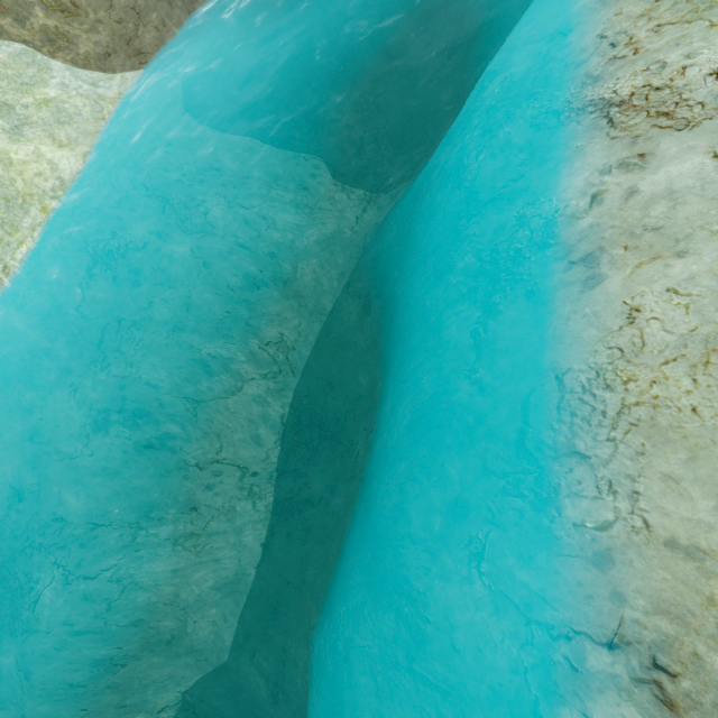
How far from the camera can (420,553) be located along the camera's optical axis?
4.75m

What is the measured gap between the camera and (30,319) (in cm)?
985

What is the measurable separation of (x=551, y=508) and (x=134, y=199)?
41.8 feet

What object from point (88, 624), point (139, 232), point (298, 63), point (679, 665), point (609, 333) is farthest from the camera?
point (298, 63)

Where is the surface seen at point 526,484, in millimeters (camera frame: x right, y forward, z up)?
(1855, 3971, -1384)

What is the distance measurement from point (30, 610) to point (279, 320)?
947 cm

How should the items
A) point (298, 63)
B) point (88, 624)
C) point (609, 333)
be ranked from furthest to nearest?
point (298, 63), point (88, 624), point (609, 333)

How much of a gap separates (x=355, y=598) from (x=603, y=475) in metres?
4.15

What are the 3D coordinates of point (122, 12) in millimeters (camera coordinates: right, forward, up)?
(-7529, 11445, 11034)

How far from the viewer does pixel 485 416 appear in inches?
182

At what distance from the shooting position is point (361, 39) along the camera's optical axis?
13898 mm

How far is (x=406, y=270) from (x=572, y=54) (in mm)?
4364

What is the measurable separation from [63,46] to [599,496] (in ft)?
58.4

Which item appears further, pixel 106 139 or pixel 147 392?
pixel 106 139

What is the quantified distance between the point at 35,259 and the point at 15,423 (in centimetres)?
449

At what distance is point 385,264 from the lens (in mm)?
9844

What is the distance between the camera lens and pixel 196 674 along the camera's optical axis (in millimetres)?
10508

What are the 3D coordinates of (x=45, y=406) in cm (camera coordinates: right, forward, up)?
(-850, 973, -129)

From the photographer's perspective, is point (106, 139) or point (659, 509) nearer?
point (659, 509)

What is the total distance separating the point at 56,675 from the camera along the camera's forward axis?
855 cm

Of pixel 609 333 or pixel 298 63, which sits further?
pixel 298 63

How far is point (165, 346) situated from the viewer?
1038 cm

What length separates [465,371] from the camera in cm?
508
